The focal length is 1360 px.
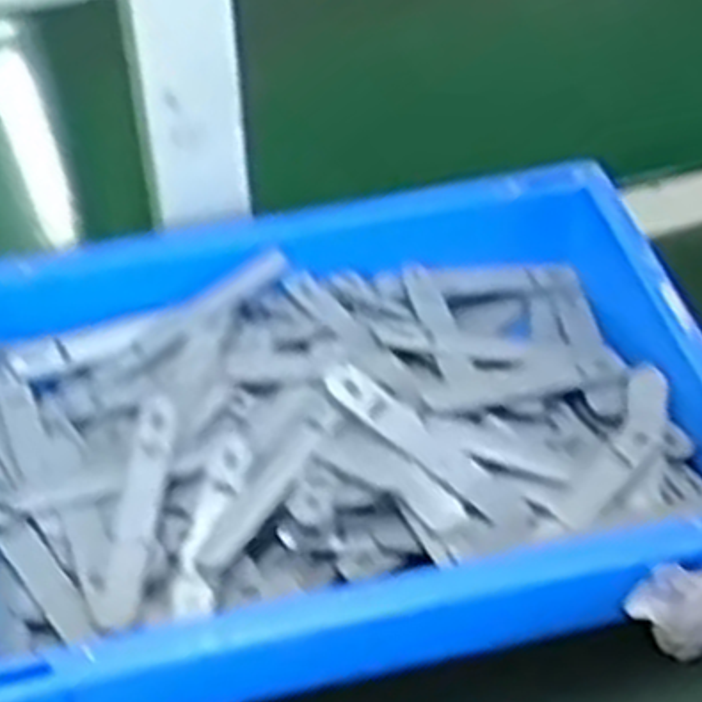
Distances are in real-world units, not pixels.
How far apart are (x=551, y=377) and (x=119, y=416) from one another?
0.178 meters

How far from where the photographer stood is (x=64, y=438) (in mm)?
545

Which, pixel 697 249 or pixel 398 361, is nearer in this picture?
pixel 398 361

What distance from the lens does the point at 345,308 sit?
0.594 meters

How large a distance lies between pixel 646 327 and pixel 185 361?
19.2cm

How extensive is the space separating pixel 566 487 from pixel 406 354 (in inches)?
3.49

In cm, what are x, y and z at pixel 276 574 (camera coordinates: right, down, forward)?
(-2.8, 8.5, 51.4)

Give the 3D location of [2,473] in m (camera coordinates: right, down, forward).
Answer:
(-0.137, 0.048, 0.530)

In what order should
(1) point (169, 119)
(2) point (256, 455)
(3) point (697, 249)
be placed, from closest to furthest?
1. (2) point (256, 455)
2. (1) point (169, 119)
3. (3) point (697, 249)

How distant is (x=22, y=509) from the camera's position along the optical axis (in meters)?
0.518

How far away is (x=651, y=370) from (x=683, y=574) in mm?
100

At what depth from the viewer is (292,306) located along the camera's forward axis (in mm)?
593

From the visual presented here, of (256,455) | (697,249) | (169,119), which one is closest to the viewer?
(256,455)

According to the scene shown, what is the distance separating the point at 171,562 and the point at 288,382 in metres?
0.091

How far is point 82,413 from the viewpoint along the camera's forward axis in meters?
0.555

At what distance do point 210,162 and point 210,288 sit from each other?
0.176ft

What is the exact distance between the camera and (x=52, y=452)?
539 millimetres

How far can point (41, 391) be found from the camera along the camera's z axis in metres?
0.572

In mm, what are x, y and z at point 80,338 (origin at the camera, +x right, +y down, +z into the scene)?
(-115, -5, 580)

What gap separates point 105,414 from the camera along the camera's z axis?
0.557 metres

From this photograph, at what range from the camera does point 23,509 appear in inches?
20.40

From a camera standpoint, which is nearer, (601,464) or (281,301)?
(601,464)

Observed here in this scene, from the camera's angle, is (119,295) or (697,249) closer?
(119,295)
